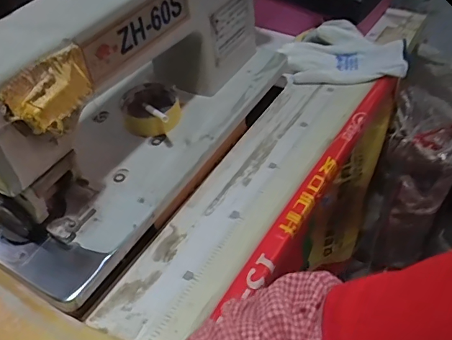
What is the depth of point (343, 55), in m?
0.73
